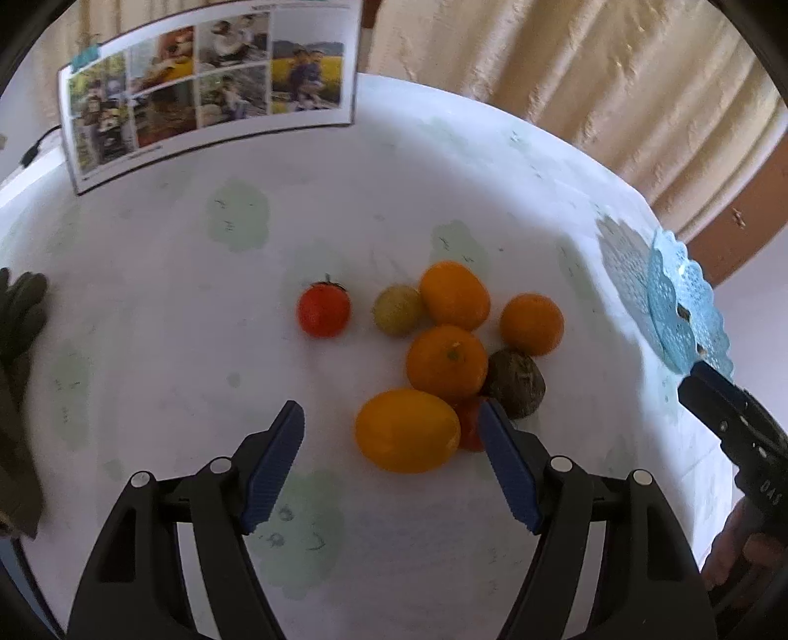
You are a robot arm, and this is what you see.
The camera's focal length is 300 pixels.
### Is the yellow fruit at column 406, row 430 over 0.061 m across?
No.

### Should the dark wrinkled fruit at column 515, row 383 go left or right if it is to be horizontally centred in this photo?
Left.

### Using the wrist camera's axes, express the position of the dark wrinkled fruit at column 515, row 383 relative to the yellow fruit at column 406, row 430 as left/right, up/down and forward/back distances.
Right: 0.058 m; up: 0.011 m; forward: 0.030 m.

